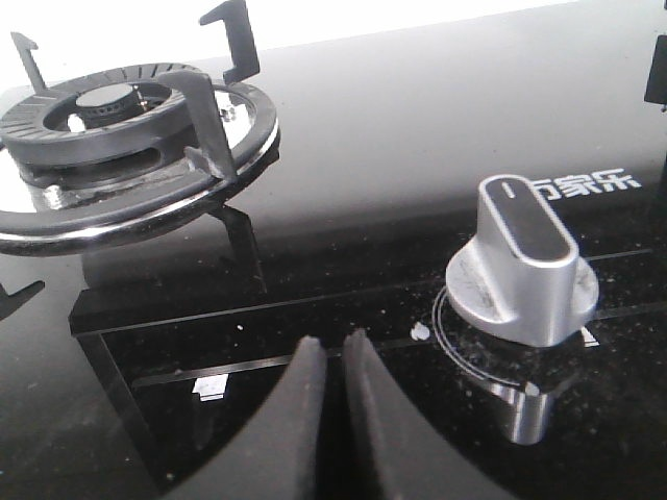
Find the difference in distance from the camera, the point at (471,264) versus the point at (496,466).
3.5 cm

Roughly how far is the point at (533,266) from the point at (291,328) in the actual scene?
8.7 cm

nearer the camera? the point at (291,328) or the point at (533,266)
the point at (533,266)

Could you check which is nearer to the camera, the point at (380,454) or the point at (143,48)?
the point at (380,454)

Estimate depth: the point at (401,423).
7.9 cm

